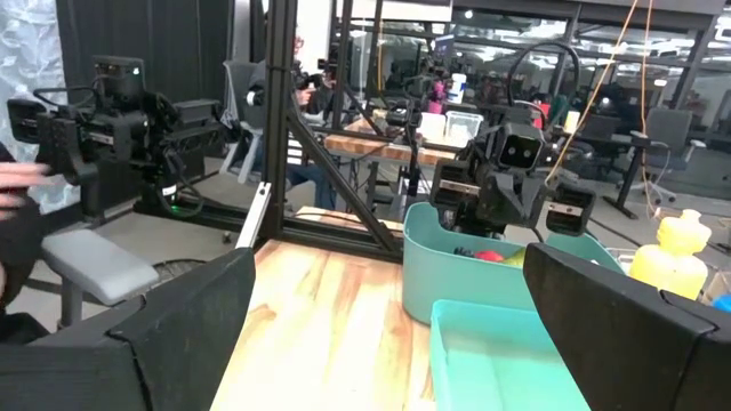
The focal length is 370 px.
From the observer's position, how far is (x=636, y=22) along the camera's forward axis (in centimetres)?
394.6

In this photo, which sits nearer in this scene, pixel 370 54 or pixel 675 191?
pixel 370 54

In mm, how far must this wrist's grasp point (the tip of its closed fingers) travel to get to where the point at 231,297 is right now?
47

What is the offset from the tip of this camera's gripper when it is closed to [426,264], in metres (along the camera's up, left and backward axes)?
(-0.057, -0.067, -0.343)

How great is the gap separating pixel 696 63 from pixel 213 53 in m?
4.98

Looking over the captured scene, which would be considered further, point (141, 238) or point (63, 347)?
point (141, 238)

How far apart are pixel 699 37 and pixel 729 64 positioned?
1.498 feet

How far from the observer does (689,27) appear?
3.90 m

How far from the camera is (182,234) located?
2433 mm

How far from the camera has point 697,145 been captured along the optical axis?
3980 millimetres

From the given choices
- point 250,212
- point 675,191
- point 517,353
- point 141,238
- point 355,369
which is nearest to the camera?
point 355,369

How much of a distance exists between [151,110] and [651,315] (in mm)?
735

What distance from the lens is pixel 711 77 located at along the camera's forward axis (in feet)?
13.15

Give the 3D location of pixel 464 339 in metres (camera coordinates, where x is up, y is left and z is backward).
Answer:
(-0.169, -0.125, -0.455)

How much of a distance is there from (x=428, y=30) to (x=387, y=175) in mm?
2255

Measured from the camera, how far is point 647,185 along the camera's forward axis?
4.03m

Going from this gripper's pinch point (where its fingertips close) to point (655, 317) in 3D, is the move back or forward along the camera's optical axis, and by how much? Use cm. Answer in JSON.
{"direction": "back", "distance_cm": 4.4}

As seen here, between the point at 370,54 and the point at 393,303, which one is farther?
the point at 370,54

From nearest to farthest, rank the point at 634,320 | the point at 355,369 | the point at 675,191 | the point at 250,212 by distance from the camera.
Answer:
the point at 634,320 < the point at 355,369 < the point at 250,212 < the point at 675,191

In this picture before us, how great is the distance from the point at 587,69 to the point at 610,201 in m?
1.51

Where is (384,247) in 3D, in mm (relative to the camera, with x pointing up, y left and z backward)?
(-79, -38, -657)

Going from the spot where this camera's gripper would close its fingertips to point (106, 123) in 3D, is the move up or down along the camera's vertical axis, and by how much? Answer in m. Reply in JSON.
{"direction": "up", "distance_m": 0.129}

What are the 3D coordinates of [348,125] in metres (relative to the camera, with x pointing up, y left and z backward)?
(0.383, 0.068, -1.836)

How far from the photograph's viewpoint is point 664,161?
3.79 m

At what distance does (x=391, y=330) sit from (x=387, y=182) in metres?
2.68

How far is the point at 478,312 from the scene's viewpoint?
1.444 feet

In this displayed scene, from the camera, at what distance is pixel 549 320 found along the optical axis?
0.314 ft
